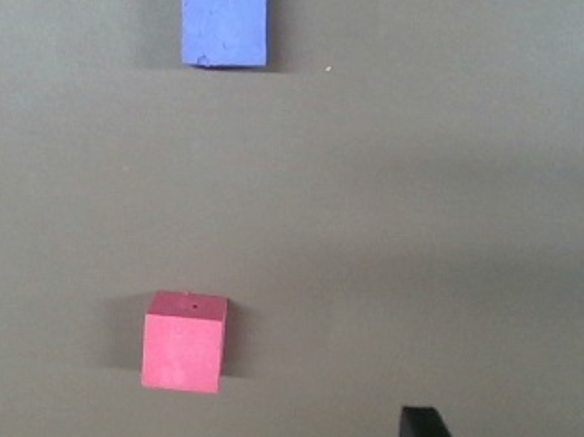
Operator: Judging by the image, how wide do you think the red-pink cube is, in centimeters? Tell me briefly.
Robot: Around 6.0 cm across.
